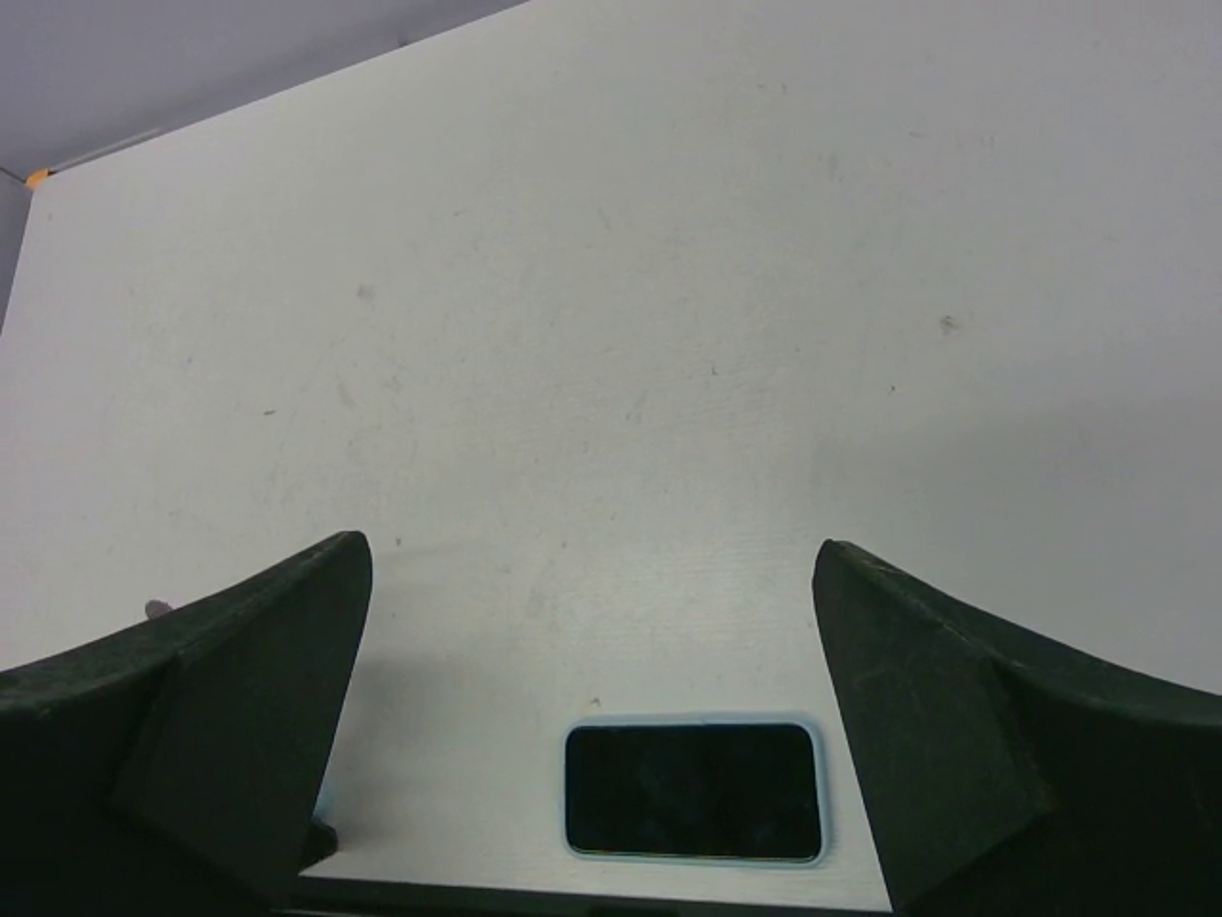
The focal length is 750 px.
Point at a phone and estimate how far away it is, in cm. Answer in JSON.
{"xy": [701, 791], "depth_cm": 42.0}
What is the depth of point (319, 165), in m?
0.701
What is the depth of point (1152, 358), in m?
0.405
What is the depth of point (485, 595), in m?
0.510
